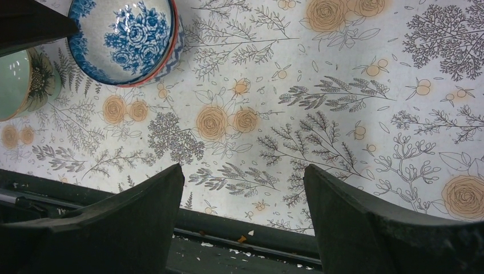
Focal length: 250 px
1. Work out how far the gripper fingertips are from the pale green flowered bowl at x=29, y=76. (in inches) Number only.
12.2
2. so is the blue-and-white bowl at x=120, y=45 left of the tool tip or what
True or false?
true
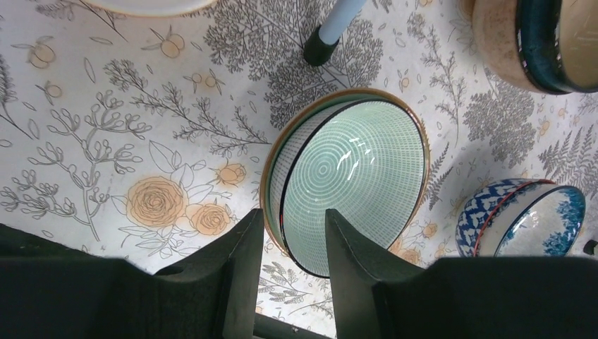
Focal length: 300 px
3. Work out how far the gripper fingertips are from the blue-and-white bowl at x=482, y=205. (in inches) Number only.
8.3
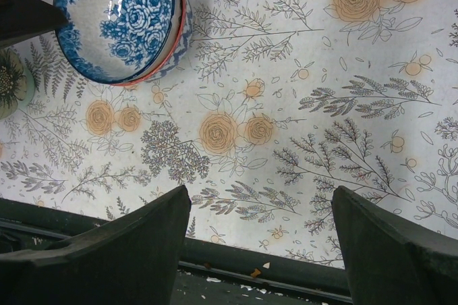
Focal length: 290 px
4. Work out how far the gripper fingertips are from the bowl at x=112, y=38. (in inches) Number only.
9.1
